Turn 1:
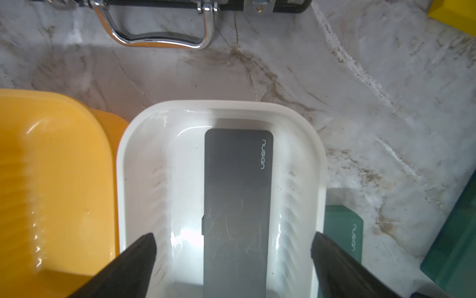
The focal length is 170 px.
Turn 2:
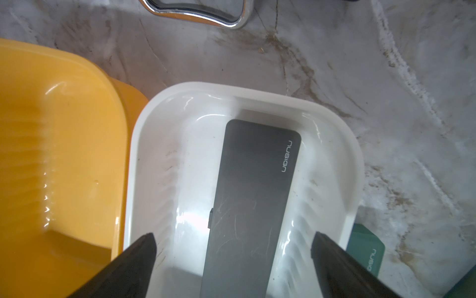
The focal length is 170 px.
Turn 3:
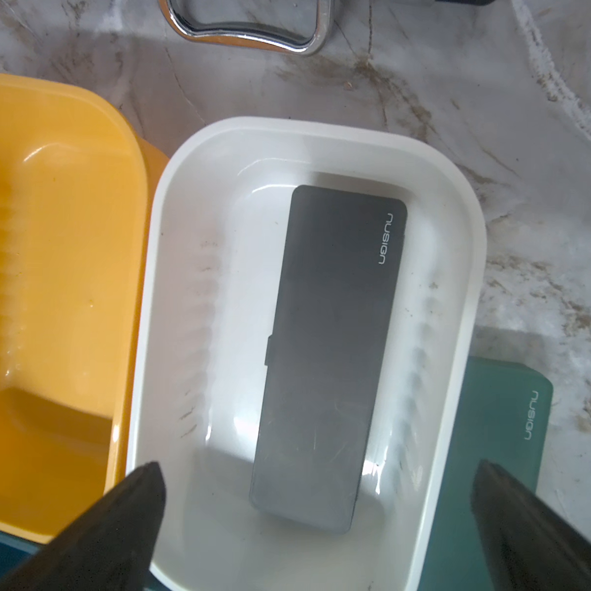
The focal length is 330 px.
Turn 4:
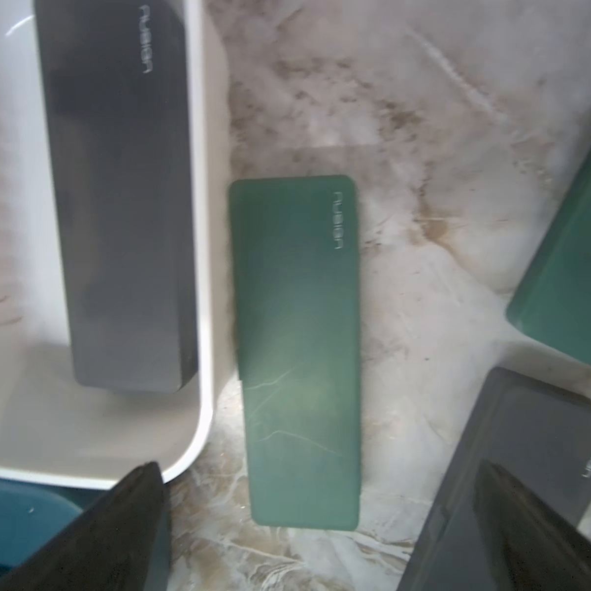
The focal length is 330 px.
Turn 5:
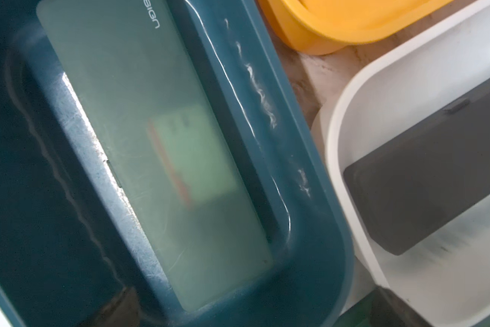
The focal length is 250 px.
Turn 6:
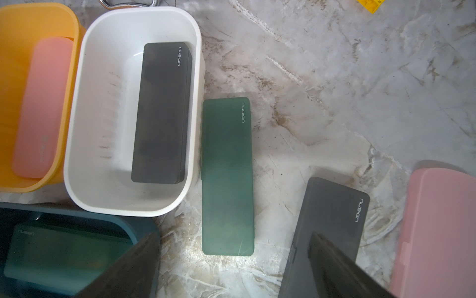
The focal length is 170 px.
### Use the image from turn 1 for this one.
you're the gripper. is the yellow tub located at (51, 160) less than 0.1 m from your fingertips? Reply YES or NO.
NO

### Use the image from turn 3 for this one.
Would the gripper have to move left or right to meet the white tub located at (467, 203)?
right

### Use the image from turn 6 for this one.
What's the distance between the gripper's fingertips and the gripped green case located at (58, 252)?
~0.290 m

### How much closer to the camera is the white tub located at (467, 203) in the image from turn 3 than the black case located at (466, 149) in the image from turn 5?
0.044 m

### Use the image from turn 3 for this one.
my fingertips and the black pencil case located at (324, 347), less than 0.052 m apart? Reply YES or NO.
NO

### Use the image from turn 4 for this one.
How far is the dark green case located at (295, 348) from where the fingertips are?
~0.094 m

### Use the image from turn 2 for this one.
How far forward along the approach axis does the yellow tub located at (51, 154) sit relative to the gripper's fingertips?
~0.111 m

